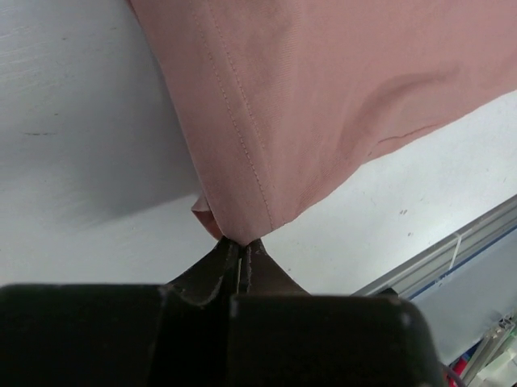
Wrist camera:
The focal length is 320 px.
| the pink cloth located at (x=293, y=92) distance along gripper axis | 4.0 cm. |
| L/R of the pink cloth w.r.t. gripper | Right. |
